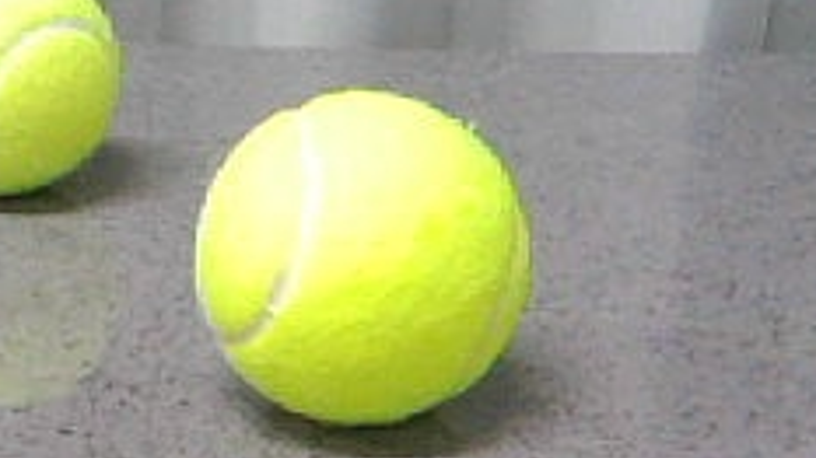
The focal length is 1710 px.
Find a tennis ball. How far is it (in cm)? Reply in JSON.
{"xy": [365, 239], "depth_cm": 30.9}
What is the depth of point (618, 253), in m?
0.438
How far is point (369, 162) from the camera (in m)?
0.314
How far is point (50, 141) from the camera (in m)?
0.449
